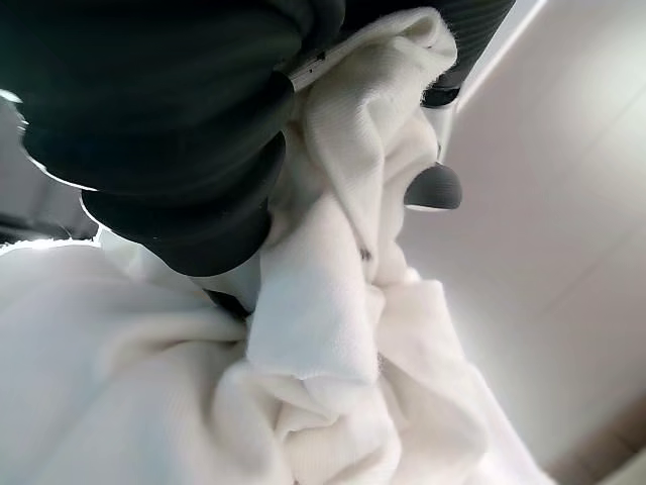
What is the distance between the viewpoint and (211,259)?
7.5cm

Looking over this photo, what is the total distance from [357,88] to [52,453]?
11.6 cm

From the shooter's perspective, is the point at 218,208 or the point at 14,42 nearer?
the point at 14,42

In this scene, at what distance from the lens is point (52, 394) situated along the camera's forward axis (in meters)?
0.084

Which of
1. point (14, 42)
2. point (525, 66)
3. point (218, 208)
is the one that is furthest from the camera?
point (525, 66)

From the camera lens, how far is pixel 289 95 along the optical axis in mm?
62

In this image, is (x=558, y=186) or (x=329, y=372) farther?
(x=558, y=186)

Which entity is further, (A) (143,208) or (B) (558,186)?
(B) (558,186)

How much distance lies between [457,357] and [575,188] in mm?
1089

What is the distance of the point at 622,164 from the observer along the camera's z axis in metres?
0.853

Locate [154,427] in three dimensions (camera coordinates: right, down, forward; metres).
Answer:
(-0.037, 0.041, 0.077)

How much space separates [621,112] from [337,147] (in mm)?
1175

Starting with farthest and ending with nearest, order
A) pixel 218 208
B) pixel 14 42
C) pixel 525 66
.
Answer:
pixel 525 66
pixel 218 208
pixel 14 42

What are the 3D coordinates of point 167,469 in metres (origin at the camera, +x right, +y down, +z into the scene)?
(-0.034, 0.050, 0.076)

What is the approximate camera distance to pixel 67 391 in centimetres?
8.3

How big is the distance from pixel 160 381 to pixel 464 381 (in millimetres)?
88

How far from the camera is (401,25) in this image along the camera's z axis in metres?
0.071

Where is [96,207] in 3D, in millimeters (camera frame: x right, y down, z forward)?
(-45, -11, 67)

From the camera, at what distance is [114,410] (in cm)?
7.9

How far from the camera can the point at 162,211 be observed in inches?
2.54

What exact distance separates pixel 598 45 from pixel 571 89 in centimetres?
11.8

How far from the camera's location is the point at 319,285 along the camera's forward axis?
71mm
